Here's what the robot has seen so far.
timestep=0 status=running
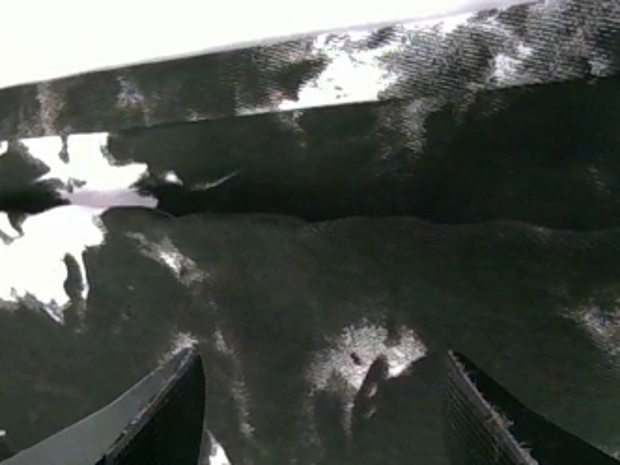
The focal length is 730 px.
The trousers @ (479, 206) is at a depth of 6.8 inches.
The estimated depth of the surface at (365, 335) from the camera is 7.2 inches.
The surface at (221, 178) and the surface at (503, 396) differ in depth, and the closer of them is the surface at (503, 396).
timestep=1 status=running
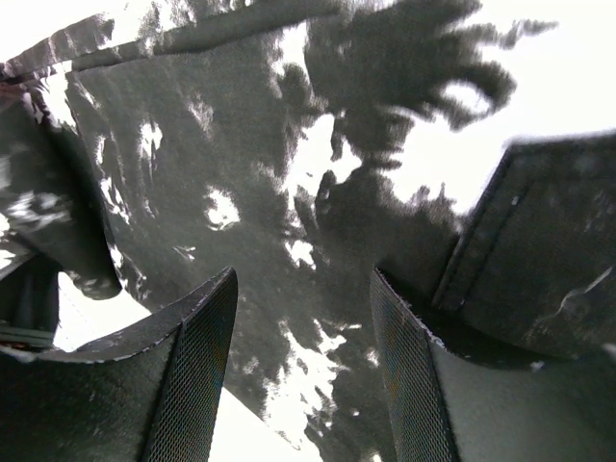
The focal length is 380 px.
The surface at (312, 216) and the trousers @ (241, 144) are 1.7 inches apart.
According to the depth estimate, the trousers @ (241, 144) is 6.1 inches from the camera.
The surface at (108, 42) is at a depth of 8.1 inches.
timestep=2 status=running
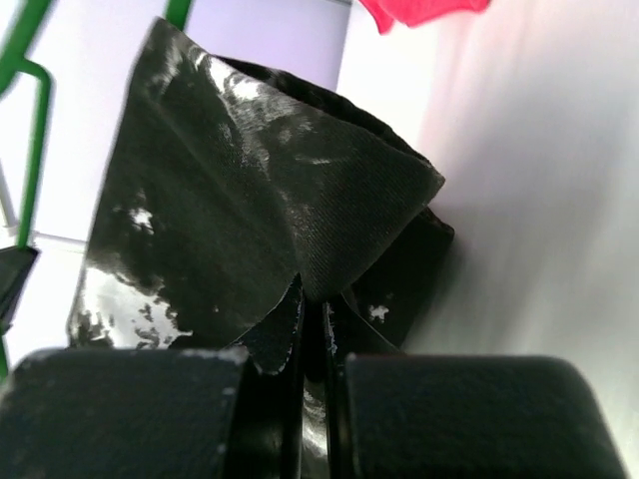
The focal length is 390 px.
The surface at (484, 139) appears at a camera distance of 10.8 inches.
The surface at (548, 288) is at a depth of 7.9 inches.
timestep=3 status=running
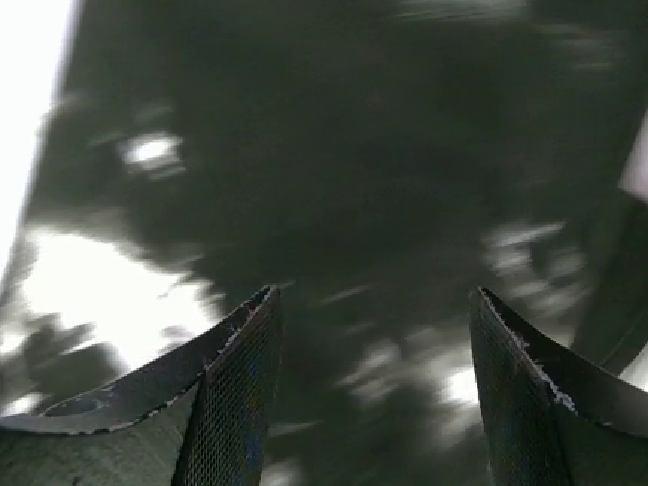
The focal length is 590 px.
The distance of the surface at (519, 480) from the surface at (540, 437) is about 0.7 inches.
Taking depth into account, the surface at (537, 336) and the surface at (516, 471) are 1.0 inches apart.
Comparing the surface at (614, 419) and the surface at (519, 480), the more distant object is the surface at (519, 480).
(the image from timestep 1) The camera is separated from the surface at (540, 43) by 3.0 inches.
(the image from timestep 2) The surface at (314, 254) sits 4.7 inches from the camera.
